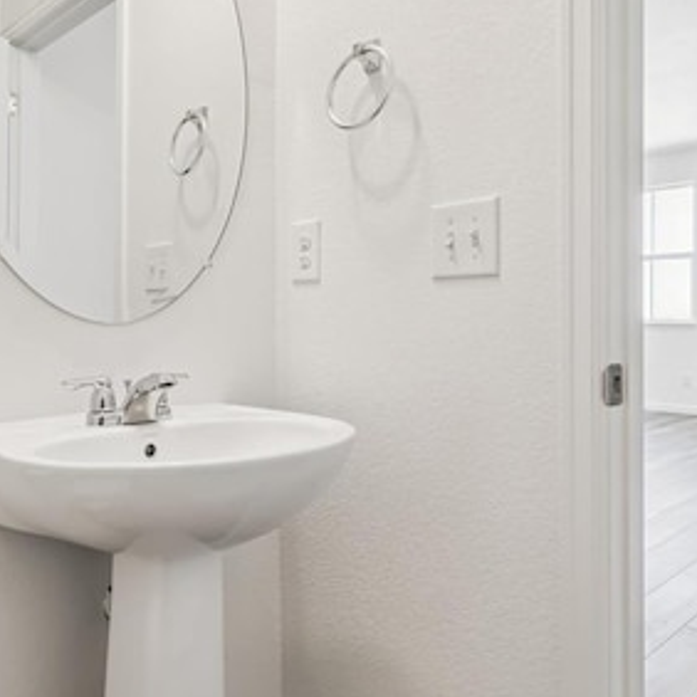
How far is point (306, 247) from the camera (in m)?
1.373
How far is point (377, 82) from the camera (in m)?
1.218
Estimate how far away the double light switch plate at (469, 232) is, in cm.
109.8
